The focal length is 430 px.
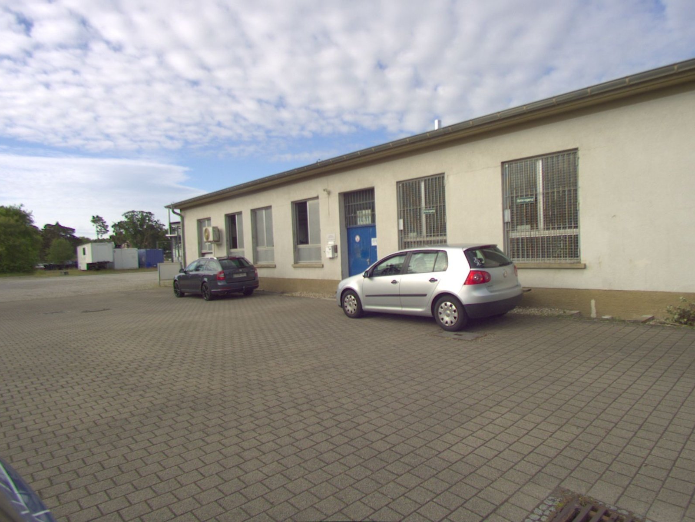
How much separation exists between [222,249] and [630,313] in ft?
53.3

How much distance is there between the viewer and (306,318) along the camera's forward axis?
975 cm

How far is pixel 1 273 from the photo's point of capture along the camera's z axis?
60.5 metres

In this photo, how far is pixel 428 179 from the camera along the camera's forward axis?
11255 millimetres

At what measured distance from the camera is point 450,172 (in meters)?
10.6

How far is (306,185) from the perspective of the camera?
15.0 meters

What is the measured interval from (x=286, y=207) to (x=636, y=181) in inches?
434

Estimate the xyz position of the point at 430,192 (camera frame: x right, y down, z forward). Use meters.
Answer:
(2.16, -1.74, 11.23)

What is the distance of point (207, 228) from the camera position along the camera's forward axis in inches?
777

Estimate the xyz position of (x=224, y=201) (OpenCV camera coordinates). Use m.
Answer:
(-5.56, -2.62, 19.53)

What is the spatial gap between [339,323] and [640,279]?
5681mm

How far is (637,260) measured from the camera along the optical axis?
7.84 m

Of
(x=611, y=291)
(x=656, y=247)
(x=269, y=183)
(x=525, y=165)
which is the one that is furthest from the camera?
(x=269, y=183)

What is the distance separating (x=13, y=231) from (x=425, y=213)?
233ft

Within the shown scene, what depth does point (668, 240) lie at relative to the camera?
7.50 m

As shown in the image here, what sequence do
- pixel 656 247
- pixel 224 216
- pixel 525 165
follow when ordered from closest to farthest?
1. pixel 656 247
2. pixel 525 165
3. pixel 224 216

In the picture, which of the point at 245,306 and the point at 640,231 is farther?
the point at 245,306

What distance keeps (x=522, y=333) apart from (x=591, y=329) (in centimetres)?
107

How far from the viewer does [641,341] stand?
596 cm

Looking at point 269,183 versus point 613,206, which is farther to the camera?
point 269,183

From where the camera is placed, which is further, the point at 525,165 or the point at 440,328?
the point at 525,165

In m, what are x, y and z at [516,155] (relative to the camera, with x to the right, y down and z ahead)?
(3.68, -2.23, 9.42)

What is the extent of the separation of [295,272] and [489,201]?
7.96 metres
